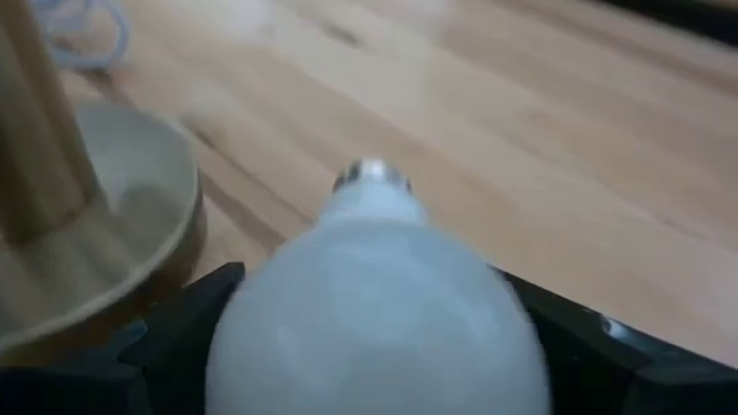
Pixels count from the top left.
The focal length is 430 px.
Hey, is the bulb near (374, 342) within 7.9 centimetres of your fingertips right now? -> yep
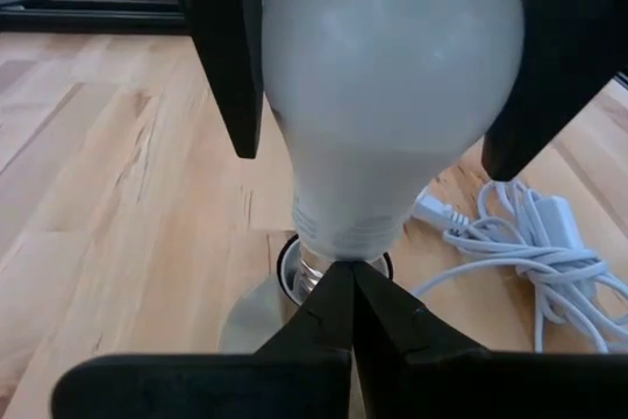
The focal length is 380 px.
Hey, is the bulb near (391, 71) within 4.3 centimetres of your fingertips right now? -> nope
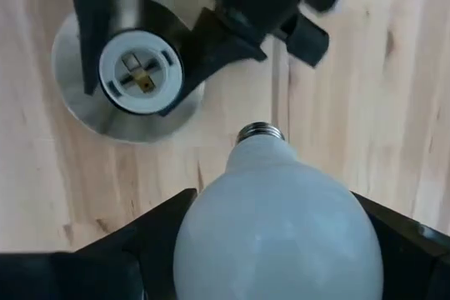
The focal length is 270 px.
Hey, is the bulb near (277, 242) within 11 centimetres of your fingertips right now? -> yep
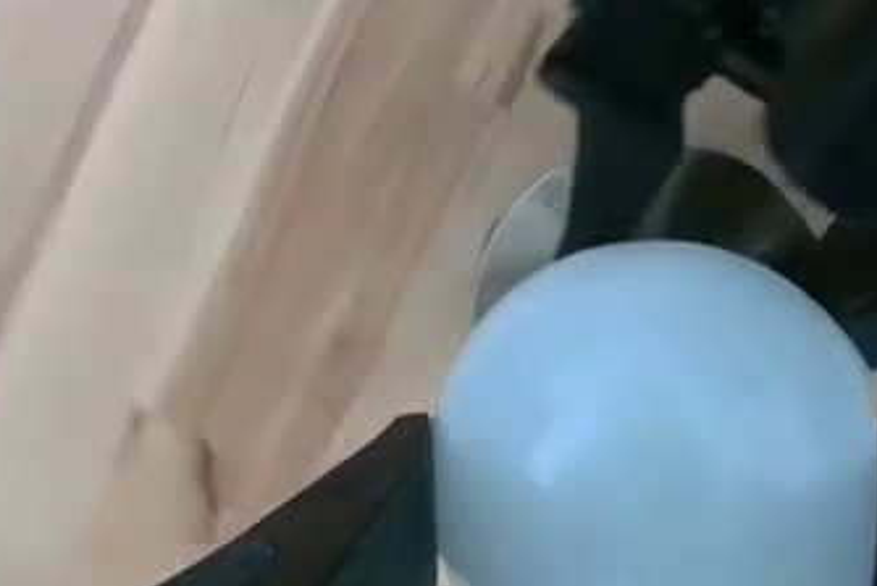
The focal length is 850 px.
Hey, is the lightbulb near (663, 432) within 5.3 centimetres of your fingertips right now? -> yep
